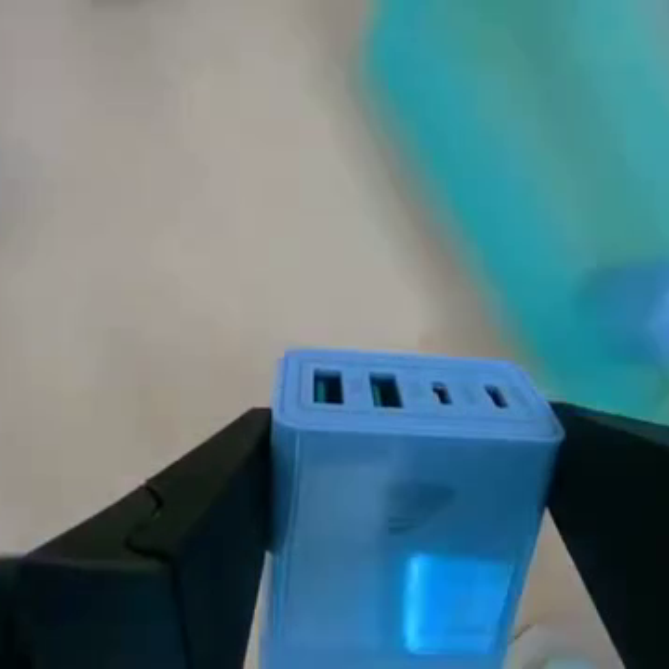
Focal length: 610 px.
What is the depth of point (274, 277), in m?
0.253
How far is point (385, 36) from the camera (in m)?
0.275
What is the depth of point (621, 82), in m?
0.320
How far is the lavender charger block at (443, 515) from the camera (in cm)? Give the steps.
True span ~ 4.2 cm
Opposite edges: (274, 508), (540, 520)
Span in the image = sqrt((540 - 274)**2 + (520 - 508)**2) = 266 px
Distance from the camera = focal length * true span / span in the image = 610 * 4.2 / 266 = 9.6 cm
